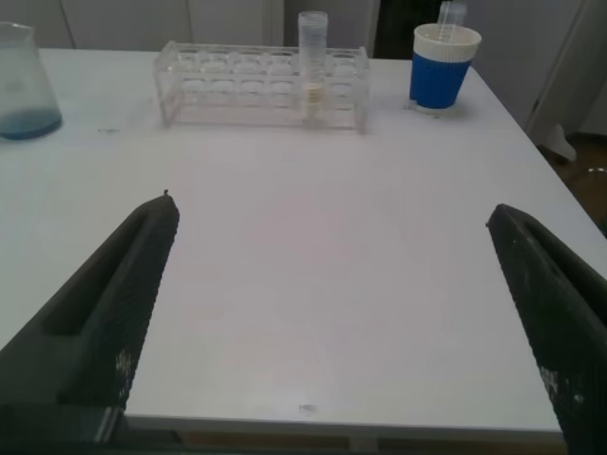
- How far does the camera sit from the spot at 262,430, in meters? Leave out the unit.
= 0.234
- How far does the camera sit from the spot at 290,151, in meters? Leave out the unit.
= 0.448
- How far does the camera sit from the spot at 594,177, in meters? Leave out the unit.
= 1.614
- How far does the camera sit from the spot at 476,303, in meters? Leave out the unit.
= 0.301
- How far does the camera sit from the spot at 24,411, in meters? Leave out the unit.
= 0.060
